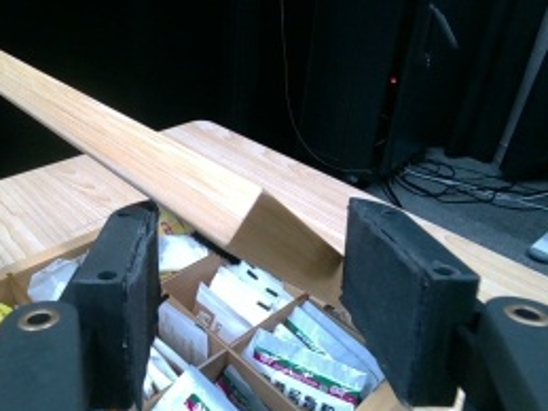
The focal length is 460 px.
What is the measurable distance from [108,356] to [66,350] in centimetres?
1.4

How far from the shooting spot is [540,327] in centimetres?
6.8

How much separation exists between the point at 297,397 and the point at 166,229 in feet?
0.583

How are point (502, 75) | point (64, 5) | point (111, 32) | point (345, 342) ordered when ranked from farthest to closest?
point (502, 75) > point (111, 32) > point (64, 5) > point (345, 342)

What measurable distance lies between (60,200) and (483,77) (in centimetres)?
207.4

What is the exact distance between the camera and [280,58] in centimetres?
158.6

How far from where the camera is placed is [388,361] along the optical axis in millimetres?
88

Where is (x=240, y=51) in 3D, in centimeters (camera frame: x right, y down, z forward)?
(-10.7, -47.2, 140.8)

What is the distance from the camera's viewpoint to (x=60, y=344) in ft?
0.191

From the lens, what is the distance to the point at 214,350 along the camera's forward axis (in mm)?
259

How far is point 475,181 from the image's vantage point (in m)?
2.172

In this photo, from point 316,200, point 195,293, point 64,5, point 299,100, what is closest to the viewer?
point 195,293

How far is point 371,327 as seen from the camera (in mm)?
95

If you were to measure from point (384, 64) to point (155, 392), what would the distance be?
1602 millimetres

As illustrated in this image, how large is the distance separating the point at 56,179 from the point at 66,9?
1.924ft

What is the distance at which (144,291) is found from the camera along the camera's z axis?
0.080m

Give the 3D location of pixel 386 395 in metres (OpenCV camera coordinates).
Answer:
(0.055, 0.095, 0.240)

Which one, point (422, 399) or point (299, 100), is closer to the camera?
point (422, 399)

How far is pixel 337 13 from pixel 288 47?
215 millimetres

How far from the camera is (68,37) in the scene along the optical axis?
3.161 feet

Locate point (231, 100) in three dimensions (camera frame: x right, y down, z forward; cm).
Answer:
(-14.0, -33.8, 147.7)

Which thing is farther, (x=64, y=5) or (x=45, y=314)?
(x=64, y=5)

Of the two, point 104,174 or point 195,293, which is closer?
point 195,293
